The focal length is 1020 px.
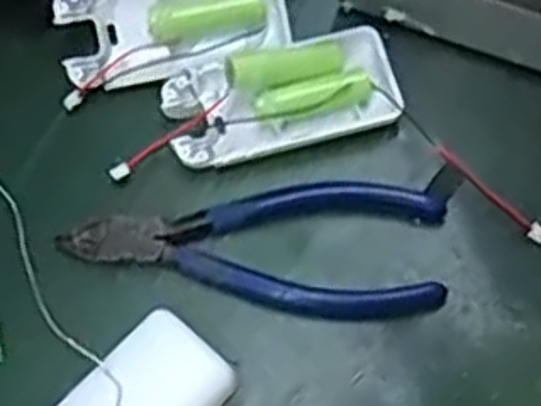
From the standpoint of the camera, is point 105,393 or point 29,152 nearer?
point 105,393

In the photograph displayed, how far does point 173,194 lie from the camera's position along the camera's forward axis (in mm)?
420

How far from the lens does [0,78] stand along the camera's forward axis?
439 millimetres

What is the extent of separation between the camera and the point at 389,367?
1.282 ft

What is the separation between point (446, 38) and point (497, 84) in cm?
2.9

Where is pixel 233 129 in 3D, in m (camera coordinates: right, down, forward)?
(-0.015, -0.030, 0.425)

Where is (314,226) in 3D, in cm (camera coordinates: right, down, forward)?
(1.8, 1.0, 41.1)

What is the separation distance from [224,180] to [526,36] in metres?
0.138

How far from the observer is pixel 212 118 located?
0.432 m

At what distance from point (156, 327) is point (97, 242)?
0.045 meters

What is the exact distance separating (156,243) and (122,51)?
0.294ft

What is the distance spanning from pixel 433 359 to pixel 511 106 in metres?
0.115

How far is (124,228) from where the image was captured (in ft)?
1.332

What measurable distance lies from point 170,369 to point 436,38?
0.180 meters

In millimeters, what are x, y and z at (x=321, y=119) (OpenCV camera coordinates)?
(21, -34, 419)

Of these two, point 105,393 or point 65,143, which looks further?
point 65,143

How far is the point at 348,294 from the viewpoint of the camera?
0.399 metres

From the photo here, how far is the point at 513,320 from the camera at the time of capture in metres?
0.395

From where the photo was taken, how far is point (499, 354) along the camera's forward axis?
391 millimetres

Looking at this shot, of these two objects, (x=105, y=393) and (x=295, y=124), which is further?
(x=295, y=124)

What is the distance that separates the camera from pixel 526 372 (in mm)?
387
